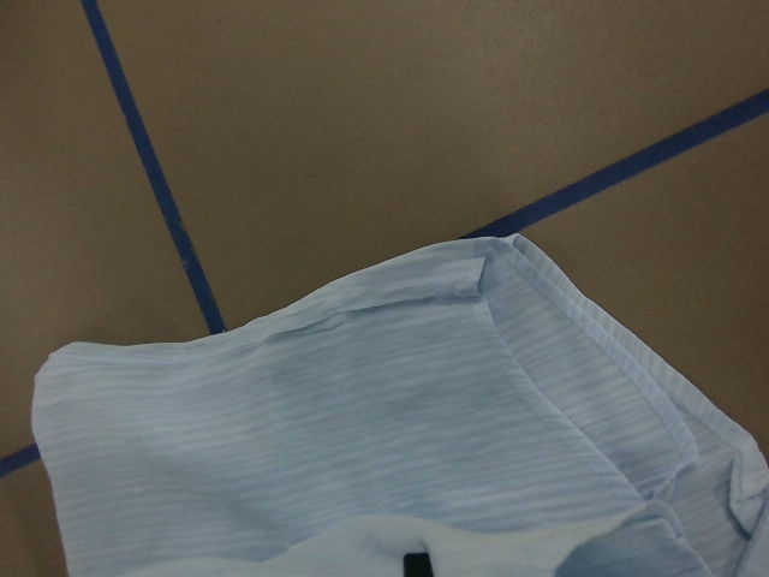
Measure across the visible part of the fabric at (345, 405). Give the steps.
True size ≈ 35.5 cm
Edge pixels: (34, 405), (711, 405)
Apparent size = 711 − 34 = 677 px
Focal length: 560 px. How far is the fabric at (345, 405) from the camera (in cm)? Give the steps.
Distance = focal length × true size ÷ apparent size = 560 × 35.5 ÷ 677 = 29.4 cm
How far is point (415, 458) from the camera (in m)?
0.276
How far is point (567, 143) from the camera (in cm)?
27.4
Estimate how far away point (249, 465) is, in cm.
29.4
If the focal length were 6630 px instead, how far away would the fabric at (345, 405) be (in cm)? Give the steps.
Distance = focal length × true size ÷ apparent size = 6630 × 35.5 ÷ 677 = 347.7 cm
